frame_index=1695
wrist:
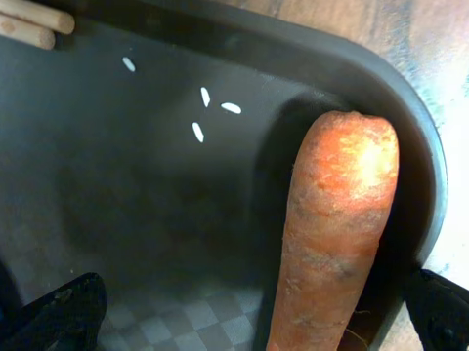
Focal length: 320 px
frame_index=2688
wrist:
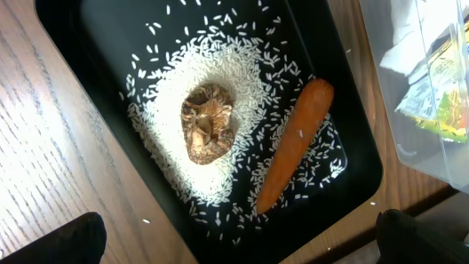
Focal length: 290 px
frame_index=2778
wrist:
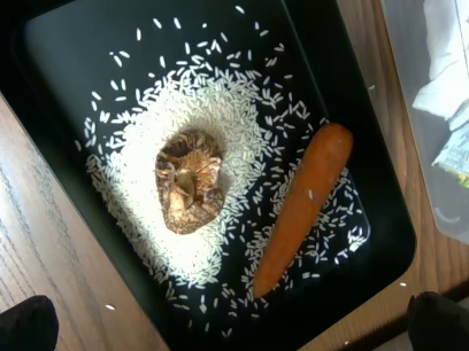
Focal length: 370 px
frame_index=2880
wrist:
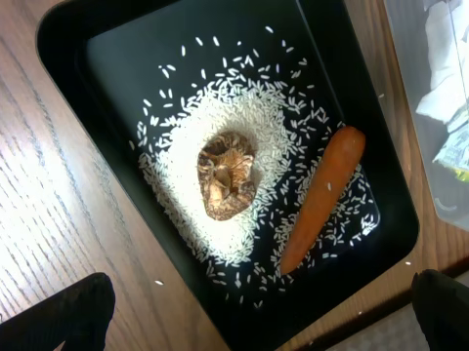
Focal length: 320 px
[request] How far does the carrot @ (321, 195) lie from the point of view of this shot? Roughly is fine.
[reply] about 25 cm
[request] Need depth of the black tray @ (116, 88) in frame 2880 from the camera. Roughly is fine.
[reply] about 22 cm
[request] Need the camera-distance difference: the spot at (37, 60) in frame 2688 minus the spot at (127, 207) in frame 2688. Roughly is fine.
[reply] about -4 cm
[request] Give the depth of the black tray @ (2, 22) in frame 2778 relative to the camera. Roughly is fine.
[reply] about 19 cm
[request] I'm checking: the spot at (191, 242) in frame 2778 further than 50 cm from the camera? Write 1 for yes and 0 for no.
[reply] 0
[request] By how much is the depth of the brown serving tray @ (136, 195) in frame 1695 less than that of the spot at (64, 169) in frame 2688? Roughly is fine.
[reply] 10 cm
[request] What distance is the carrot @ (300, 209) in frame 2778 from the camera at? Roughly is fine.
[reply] about 26 cm
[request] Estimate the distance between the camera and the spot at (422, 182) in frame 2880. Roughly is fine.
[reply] about 30 cm
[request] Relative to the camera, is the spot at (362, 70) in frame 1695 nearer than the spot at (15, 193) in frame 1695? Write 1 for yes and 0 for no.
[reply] 1
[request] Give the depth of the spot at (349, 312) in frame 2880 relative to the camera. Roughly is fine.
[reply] about 31 cm
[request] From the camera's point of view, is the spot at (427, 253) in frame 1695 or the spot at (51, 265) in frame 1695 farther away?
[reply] the spot at (51, 265) in frame 1695
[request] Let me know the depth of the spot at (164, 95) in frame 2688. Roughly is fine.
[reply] about 24 cm
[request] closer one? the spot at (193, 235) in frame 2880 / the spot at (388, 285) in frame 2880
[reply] the spot at (193, 235) in frame 2880
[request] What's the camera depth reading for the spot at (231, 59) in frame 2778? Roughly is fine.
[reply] about 25 cm
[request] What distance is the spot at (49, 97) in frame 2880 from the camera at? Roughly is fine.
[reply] about 22 cm
